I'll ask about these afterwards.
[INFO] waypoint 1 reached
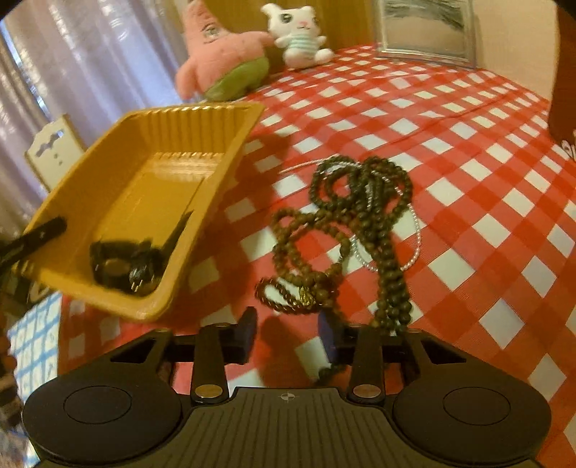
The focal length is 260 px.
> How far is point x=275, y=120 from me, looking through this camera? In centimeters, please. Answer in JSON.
{"answer_cm": 36.5}
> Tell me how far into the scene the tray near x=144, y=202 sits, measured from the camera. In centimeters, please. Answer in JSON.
{"answer_cm": 28.5}
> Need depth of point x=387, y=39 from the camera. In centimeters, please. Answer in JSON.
{"answer_cm": 41.4}
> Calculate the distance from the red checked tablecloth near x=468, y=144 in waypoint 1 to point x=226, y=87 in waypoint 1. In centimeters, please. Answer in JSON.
{"answer_cm": 42.4}
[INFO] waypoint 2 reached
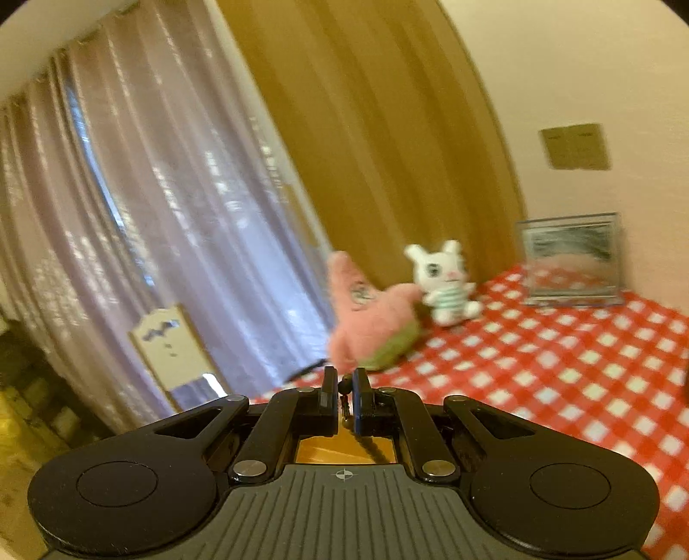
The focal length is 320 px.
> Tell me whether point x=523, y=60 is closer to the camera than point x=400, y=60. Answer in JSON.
{"answer": true}
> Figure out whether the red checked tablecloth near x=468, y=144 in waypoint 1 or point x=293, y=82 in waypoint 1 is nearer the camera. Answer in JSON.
{"answer": "red checked tablecloth near x=468, y=144 in waypoint 1"}
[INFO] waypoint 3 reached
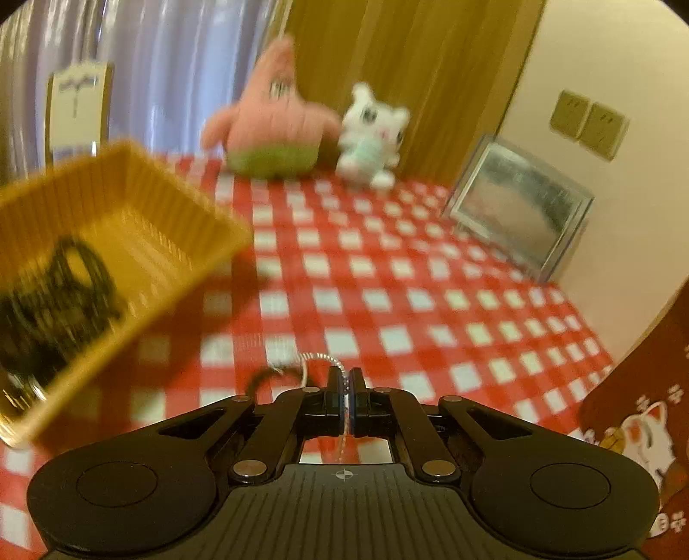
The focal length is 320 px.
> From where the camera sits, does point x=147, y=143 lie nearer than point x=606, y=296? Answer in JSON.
{"answer": false}
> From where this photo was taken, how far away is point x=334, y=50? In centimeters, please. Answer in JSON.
{"answer_cm": 44.5}
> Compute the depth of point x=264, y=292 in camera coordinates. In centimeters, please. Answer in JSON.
{"answer_cm": 30.7}
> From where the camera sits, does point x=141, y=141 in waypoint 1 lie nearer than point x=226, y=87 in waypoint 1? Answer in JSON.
{"answer": true}
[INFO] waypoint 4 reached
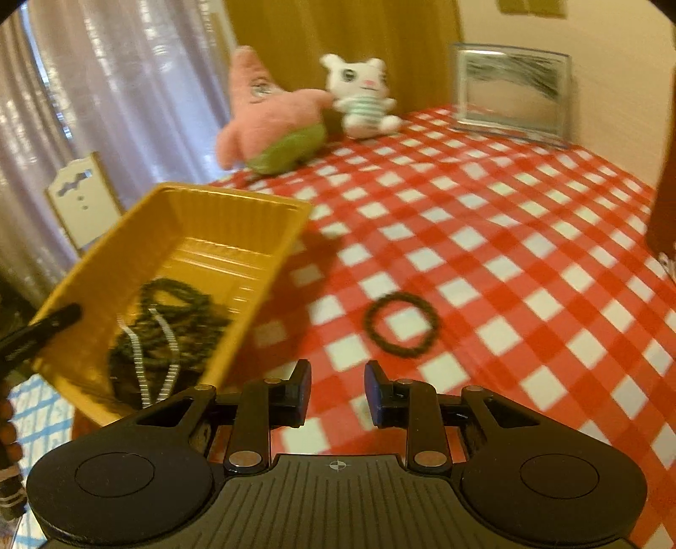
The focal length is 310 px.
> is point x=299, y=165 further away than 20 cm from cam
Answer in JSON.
{"answer": true}
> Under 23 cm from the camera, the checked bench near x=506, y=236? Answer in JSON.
{"answer": false}
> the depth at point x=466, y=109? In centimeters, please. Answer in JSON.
{"answer_cm": 46.5}
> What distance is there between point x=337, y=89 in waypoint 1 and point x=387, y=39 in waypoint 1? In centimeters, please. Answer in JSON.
{"answer_cm": 22.9}
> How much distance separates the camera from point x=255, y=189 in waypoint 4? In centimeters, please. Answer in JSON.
{"answer_cm": 49.6}
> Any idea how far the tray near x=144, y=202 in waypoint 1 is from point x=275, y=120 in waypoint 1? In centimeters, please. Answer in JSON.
{"answer_cm": 21.7}
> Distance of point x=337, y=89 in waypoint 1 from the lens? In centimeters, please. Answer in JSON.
{"answer_cm": 37.8}
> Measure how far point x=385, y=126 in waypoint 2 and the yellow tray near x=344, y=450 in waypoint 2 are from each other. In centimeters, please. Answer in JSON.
{"answer_cm": 60.9}
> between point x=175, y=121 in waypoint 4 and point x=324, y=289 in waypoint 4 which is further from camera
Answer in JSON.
{"answer": "point x=175, y=121 in waypoint 4"}
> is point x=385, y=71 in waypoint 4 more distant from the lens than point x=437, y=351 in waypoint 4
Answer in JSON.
{"answer": true}
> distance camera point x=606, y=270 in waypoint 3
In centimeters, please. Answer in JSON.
{"answer_cm": 38.8}
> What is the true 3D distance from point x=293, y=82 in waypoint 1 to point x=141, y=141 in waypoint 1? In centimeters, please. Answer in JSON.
{"answer_cm": 31.0}
